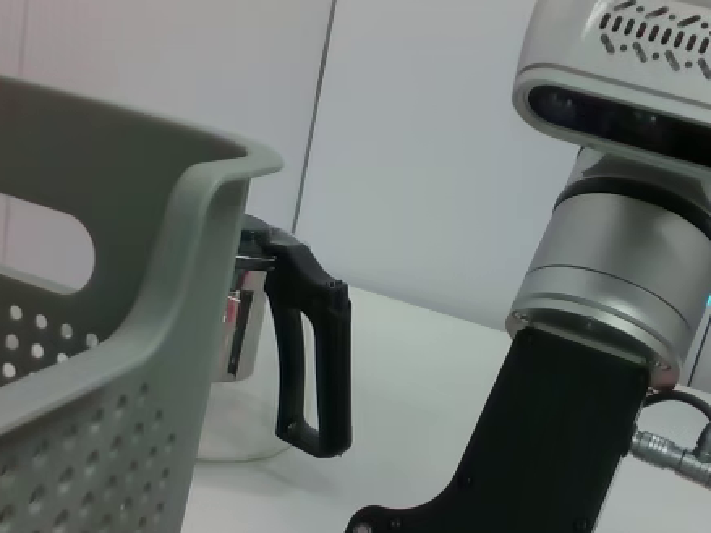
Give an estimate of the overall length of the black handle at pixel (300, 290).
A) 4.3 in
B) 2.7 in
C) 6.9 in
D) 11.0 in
A)
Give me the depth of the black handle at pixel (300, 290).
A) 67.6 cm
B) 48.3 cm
B)
